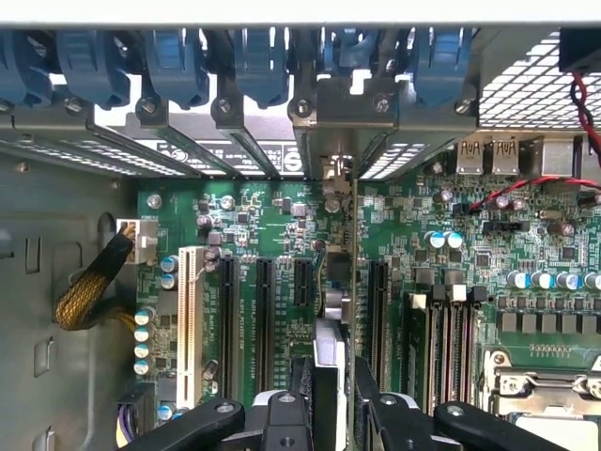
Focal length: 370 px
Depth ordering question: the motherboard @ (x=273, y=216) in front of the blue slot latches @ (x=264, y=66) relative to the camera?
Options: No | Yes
No
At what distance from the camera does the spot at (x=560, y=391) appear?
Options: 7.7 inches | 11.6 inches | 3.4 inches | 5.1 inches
7.7 inches
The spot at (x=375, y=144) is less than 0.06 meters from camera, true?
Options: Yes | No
No
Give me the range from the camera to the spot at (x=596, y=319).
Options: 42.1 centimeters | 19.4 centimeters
19.4 centimeters
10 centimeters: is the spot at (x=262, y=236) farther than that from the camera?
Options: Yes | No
Yes
